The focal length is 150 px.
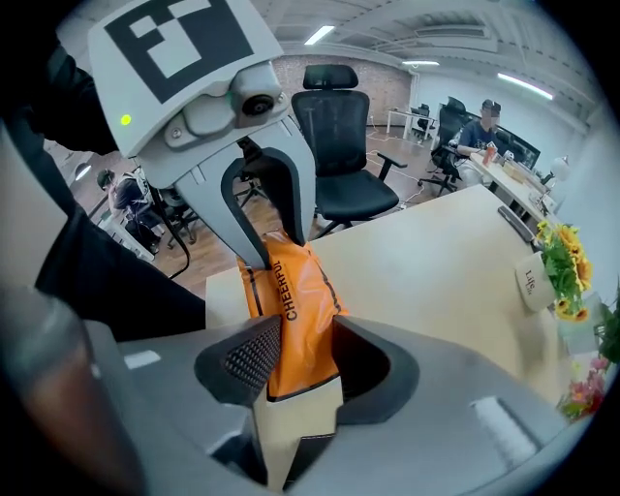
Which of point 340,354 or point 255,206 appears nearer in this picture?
point 340,354

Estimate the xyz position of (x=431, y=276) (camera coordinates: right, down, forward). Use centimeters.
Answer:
(20.3, 5.4, 19.8)

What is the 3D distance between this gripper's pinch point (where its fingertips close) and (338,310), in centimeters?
3.3

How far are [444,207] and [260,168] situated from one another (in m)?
0.434

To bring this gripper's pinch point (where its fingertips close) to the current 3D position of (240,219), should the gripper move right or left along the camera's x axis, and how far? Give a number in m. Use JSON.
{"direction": "left", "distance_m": 0.041}

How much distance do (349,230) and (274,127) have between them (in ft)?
0.730

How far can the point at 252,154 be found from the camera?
9.3cm

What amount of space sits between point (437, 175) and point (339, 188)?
6.171 feet

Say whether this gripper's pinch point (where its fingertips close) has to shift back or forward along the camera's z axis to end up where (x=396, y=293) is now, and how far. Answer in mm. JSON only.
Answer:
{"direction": "forward", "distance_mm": 85}

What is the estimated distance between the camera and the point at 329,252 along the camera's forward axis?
0.816 ft

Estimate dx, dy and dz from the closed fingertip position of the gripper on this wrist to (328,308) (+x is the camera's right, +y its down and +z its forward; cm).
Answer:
(2.3, 0.0, 0.7)

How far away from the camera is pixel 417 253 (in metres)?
0.229

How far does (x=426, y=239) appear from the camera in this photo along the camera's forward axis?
9.59 inches

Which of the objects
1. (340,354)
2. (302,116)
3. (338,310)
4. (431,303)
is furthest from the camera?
(302,116)

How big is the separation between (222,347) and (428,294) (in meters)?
0.260

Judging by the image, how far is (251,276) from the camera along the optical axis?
119 millimetres

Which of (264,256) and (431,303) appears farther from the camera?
(431,303)

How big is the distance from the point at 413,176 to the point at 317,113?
6.337ft

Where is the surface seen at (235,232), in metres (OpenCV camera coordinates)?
(-0.052, -0.009, 0.096)

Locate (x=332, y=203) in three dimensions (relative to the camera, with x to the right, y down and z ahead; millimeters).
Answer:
(133, -232, 814)

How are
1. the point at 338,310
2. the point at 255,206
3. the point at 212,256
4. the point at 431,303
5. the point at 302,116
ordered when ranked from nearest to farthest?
1. the point at 338,310
2. the point at 431,303
3. the point at 302,116
4. the point at 212,256
5. the point at 255,206

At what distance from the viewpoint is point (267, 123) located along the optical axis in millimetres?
81

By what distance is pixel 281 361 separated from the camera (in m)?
0.093

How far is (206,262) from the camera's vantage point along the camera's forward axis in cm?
126.4

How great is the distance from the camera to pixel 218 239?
1428 mm

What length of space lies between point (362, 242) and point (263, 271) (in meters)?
0.193

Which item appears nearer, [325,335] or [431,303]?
[325,335]
